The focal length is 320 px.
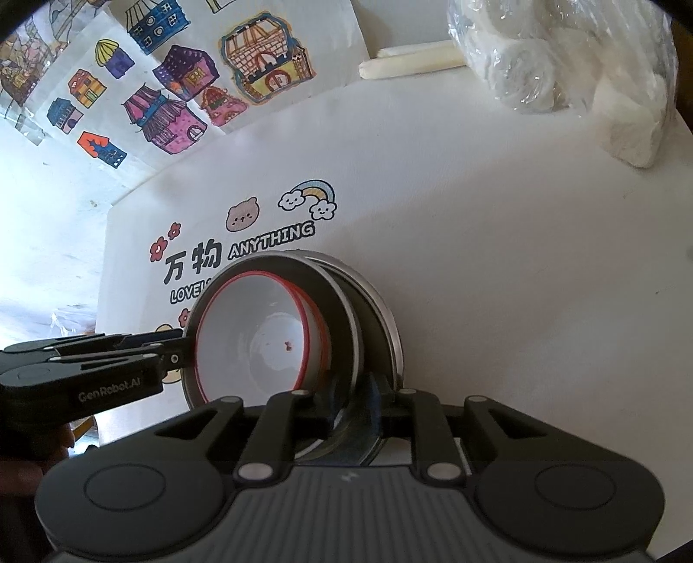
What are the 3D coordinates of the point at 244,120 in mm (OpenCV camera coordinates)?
(-125, -210, 321)

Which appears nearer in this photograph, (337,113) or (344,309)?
(344,309)

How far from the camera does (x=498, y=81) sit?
0.637 feet

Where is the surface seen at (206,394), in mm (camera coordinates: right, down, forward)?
(-82, 56, 164)

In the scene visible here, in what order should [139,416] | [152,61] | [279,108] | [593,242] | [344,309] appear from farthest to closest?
[279,108]
[139,416]
[152,61]
[593,242]
[344,309]

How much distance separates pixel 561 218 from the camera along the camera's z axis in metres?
0.191

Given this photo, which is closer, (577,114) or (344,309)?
(344,309)

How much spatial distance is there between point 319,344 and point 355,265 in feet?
0.357

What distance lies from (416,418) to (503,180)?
0.681 ft

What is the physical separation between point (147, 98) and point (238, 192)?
17.0cm

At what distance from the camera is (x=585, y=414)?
0.155 meters

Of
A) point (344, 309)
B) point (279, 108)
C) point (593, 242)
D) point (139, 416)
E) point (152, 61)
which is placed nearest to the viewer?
point (344, 309)

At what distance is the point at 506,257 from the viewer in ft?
0.658

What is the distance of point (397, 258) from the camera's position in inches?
8.95

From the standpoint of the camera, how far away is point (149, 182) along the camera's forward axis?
0.370 m

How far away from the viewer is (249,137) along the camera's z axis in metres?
0.317

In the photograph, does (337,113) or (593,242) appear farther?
(337,113)

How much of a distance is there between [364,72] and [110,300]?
1.370ft

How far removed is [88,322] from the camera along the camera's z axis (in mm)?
834

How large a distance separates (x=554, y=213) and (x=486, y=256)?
67 mm

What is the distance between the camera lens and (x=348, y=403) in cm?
13.7

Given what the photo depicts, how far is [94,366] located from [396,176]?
9.64 inches

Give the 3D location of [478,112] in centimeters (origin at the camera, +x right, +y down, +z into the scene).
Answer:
(11.5, -16.6, 23.3)
